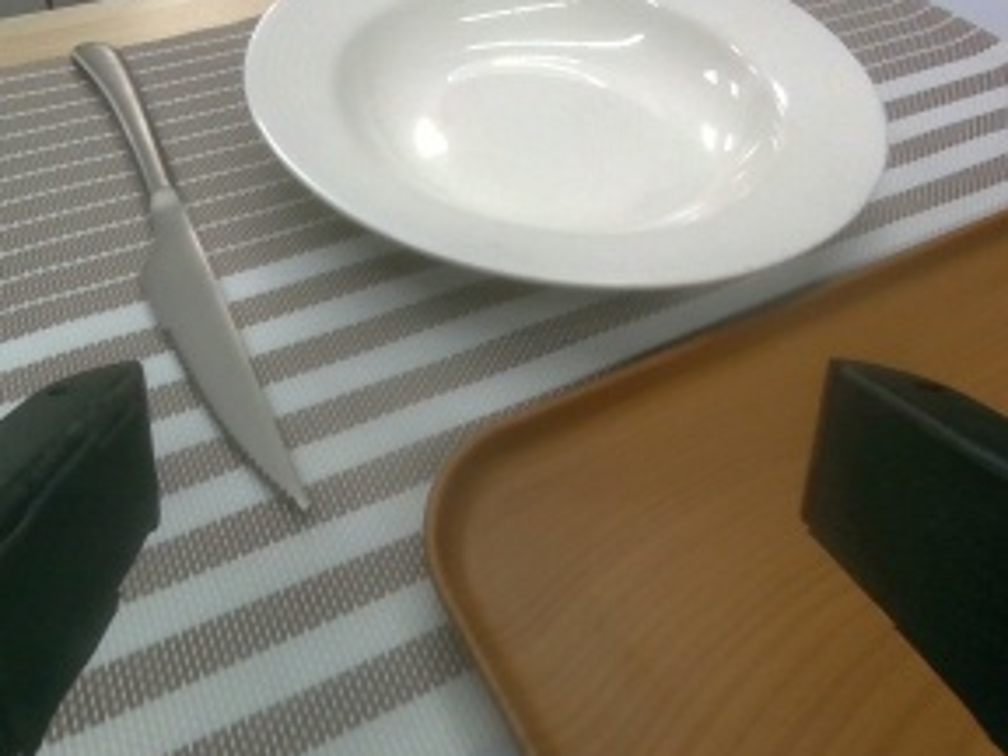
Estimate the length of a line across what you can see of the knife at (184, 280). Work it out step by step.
Physical span ≈ 2.1 cm
Edges: (147, 297), (212, 269)
Span in pixels = √((212 - 147)² + (297 - 269)²) = 71 px
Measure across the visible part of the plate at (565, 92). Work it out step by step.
Physical span ≈ 20.1 cm
Edges: (248, 76), (882, 139)
Span in pixels = √((882 - 248)² + (139 - 76)²) = 637 px
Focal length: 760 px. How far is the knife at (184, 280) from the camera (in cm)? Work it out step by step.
Distance from the camera = focal length × physical span / span in pixels = 760 × 2.1 / 71 = 22.5 cm
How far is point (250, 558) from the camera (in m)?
0.178
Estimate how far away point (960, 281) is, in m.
0.239
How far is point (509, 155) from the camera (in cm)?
26.9
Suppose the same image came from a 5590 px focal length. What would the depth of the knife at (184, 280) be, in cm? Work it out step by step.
Distance from the camera = focal length × physical span / span in pixels = 5590 × 2.1 / 71 = 165.3 cm
